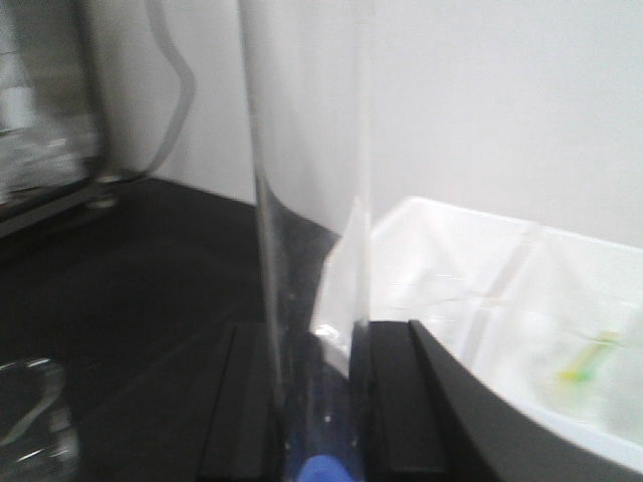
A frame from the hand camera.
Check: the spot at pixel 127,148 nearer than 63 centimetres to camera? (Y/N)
N

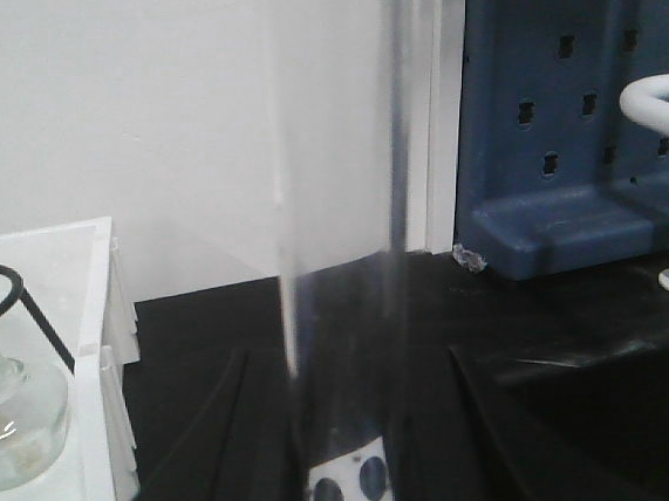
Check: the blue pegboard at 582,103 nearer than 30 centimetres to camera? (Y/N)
N

